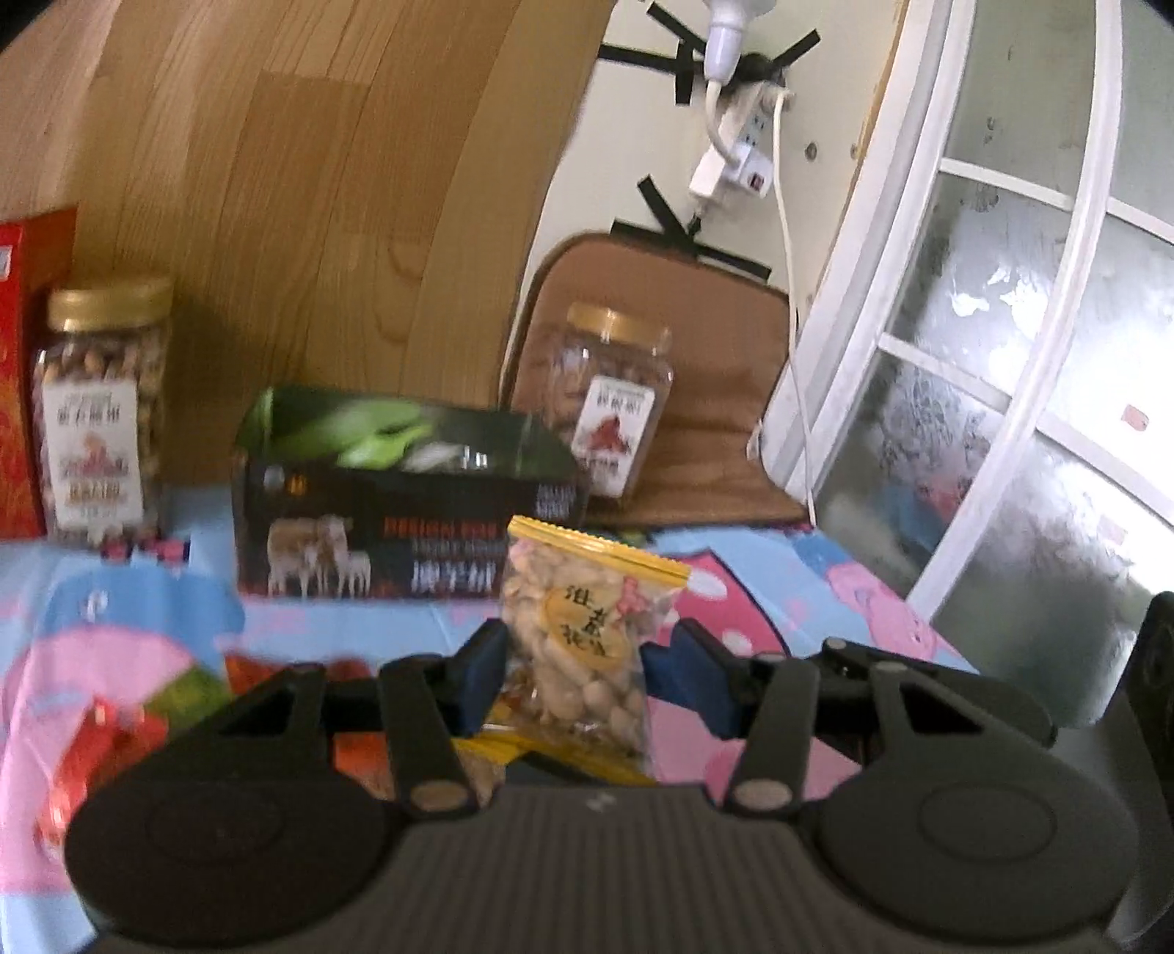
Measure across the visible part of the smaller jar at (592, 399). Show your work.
Physical span ~ 9.6 cm
Opposite edges: (547, 384), (658, 422)
Span in pixels = sqrt((658 - 547)**2 + (422 - 384)**2) = 117 px
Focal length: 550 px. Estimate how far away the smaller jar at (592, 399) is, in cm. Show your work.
Depth = focal length * physical span / span in pixels = 550 * 9.6 / 117 = 45.1 cm
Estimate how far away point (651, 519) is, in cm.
47.8
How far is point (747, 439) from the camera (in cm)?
70.3
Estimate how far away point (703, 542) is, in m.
0.48
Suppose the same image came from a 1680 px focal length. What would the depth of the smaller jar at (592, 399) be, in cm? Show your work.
Depth = focal length * physical span / span in pixels = 1680 * 9.6 / 117 = 137.8 cm
